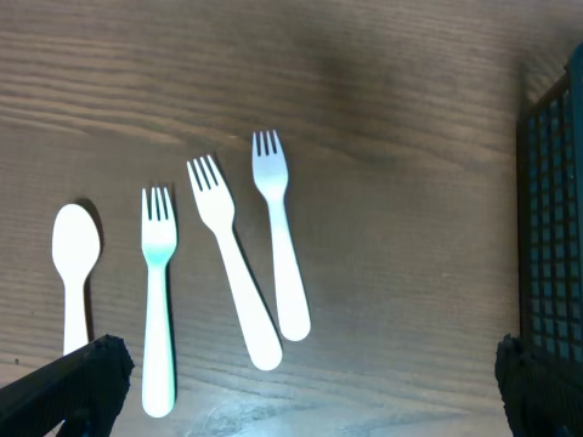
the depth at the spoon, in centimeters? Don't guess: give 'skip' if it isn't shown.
Approximately 28.4 centimeters
